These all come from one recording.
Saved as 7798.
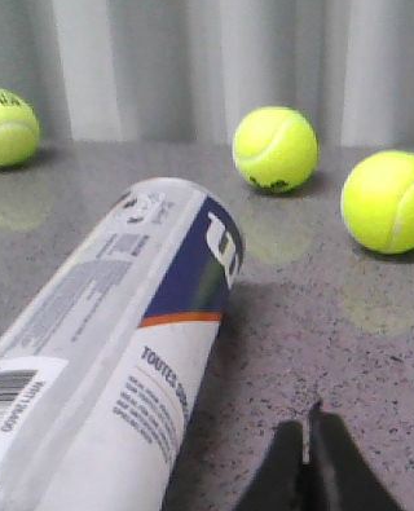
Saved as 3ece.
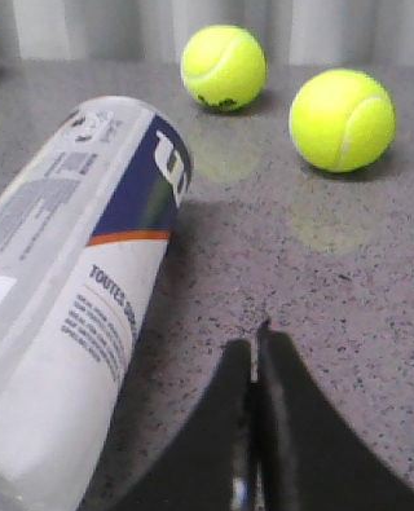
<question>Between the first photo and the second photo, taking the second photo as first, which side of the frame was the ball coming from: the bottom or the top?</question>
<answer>the top</answer>
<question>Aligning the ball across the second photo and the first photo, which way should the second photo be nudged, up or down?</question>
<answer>down</answer>
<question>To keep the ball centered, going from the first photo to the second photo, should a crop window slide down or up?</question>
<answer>up</answer>
